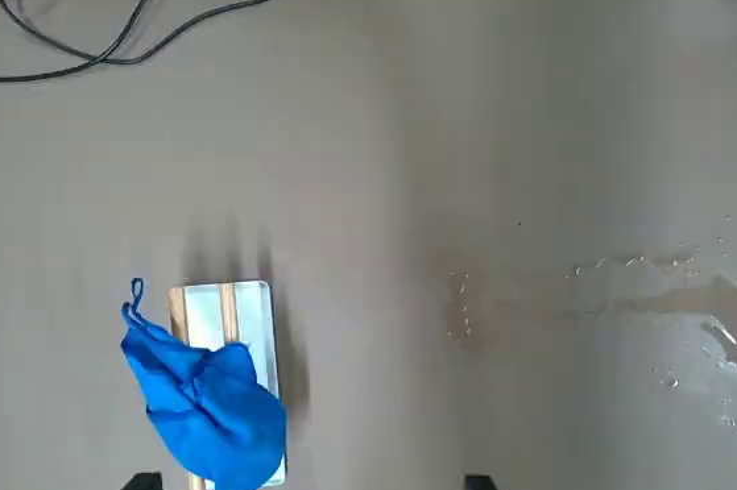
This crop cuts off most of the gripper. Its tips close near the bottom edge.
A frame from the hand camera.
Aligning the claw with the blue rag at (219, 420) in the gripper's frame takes 0.10 m to the left and 0.08 m down.
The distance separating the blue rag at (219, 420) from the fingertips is 0.31 m.
